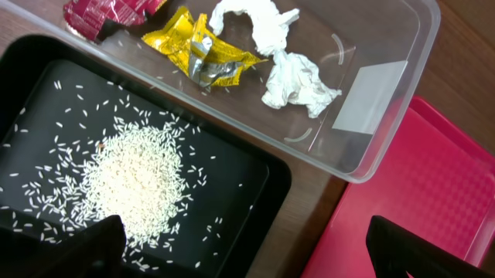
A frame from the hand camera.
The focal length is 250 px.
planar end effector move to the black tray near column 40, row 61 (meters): left by 0.183, up by 0.038
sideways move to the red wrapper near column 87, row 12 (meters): left by 0.139
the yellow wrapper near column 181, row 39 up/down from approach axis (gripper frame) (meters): up by 0.052
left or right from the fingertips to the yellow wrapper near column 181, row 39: left
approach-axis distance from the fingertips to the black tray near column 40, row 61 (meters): 0.157
